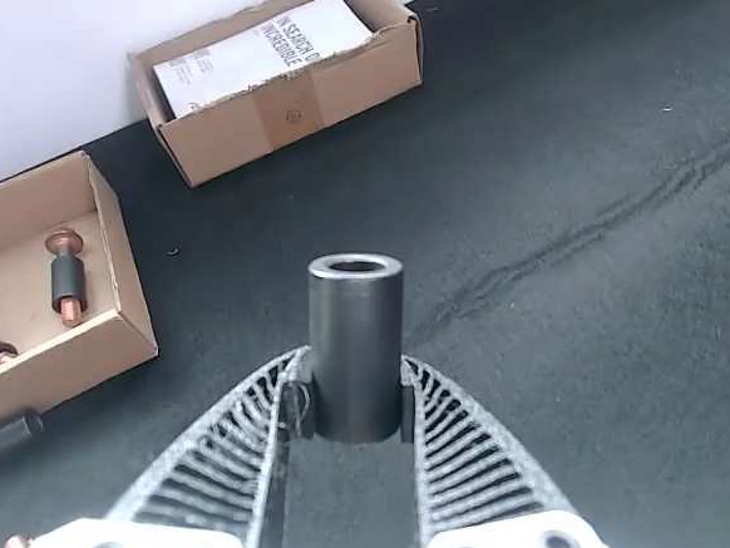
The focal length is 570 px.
- Compute the depth of the spot at (112, 207) in camera coordinates. Tell me briefly.
- The depth of the spot at (112, 207) is 38.6 centimeters.
- Is distance camera to the spot at (132, 435) smaller than 20 centimeters? Answer yes or no.
- No.
- As seen in the photo, which lies farther from the camera: the spot at (450, 258) or the spot at (89, 206)? Answer in a sentence.
- Of the two, the spot at (450, 258) and the spot at (89, 206), the farther is the spot at (89, 206).
- Compared with the spot at (383, 87), is the spot at (107, 408) farther from the camera? Answer yes or no.
- No.
